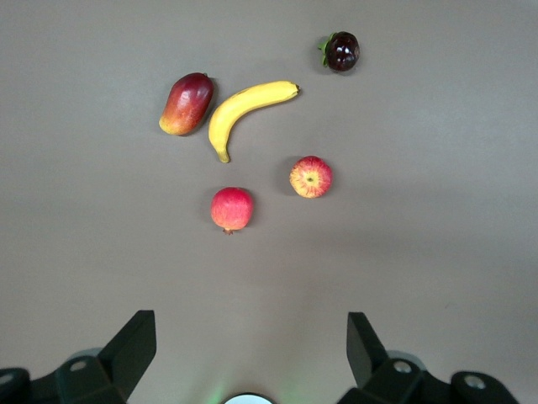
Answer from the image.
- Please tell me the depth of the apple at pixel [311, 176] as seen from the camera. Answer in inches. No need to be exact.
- Approximately 22 in
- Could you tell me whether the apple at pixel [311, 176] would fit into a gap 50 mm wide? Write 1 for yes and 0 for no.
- 0
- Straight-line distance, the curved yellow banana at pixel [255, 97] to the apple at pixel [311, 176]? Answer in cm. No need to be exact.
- Approximately 17 cm
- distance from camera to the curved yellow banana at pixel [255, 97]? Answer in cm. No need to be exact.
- Approximately 56 cm
